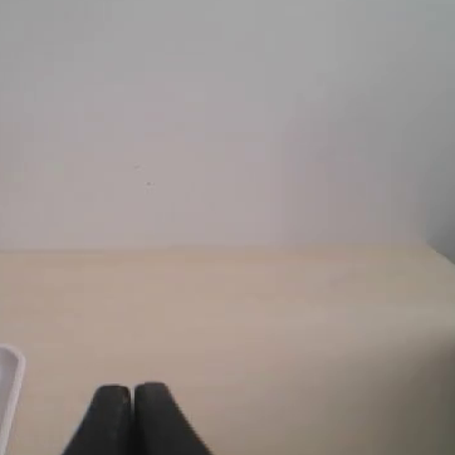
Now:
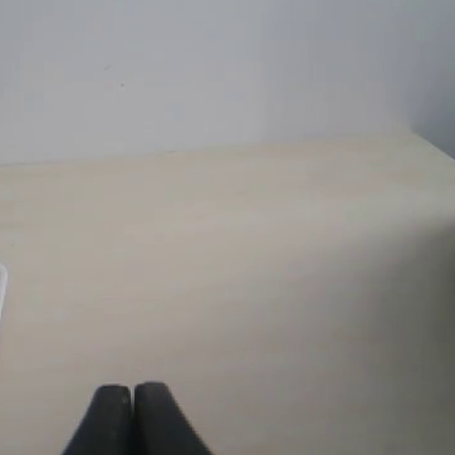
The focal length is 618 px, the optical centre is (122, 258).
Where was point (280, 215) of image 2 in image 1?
[297, 319]
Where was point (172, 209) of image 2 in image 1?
[190, 306]
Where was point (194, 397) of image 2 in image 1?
out of view
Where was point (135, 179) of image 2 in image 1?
[154, 273]
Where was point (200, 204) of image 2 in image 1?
[218, 302]
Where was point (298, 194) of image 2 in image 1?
[314, 299]
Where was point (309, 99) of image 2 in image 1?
[327, 208]
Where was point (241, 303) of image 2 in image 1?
[257, 408]
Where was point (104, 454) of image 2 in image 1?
on the gripper
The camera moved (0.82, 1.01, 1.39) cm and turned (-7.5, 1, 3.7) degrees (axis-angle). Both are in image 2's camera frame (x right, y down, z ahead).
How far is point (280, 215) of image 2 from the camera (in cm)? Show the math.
In image 1: (297, 319)
Lens distortion: small
With the camera's turn undone = (297, 319) rotated by (7.5, -1, -3.7) degrees = (286, 227)
Disparity in y = 227 − 215 = 12 px
Pixels from centre = 227 − 258 = -31 px
Depth = (focal length × move down − pixels from centre × move ahead) / disparity = (618 × 1.01 − (-31) × 1.39) / 12 = (624.18 − (-43.09)) / 12 = 667.27 / 12 = 55.6 cm
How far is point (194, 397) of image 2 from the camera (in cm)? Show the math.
In image 1: out of view, so can't triangulate
Estimated depth ≈ 37.0 cm
